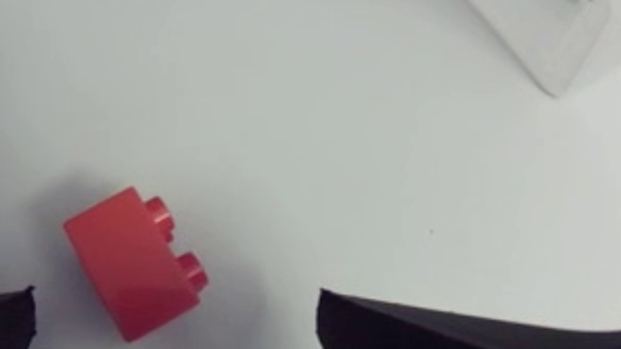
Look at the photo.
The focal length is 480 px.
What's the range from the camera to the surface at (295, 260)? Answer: 14.2cm
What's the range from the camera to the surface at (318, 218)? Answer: 14.8cm
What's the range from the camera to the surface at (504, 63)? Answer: 19.8cm
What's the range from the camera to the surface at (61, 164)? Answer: 13.0cm
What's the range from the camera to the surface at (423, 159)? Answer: 16.7cm
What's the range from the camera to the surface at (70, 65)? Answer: 14.1cm
